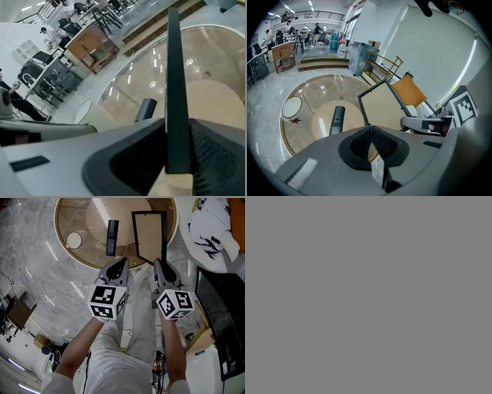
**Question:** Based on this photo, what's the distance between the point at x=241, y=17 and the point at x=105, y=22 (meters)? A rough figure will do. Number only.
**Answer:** 2.9

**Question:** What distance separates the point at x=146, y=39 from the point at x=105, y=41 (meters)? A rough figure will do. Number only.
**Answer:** 0.9

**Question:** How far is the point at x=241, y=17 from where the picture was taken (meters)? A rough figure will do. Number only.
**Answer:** 0.7

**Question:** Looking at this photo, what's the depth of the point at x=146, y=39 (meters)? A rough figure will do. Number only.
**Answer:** 1.8

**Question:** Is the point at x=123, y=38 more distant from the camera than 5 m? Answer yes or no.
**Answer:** no

